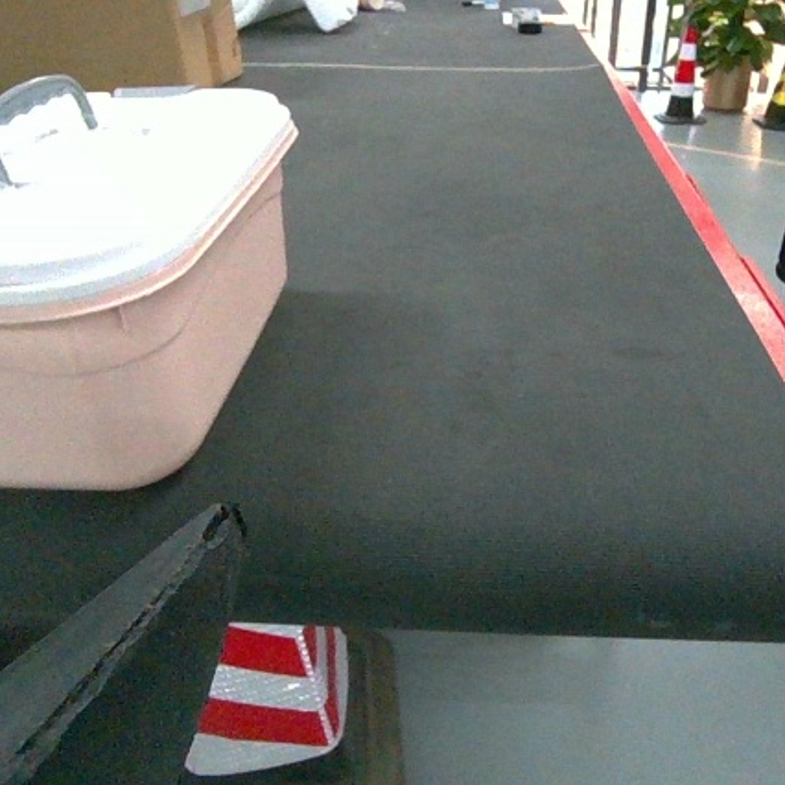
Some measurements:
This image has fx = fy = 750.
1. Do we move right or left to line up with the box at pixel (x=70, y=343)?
left
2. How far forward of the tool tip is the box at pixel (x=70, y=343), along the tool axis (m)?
0.231m
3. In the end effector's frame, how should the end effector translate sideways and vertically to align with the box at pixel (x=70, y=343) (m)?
0.200m left, 0.098m down
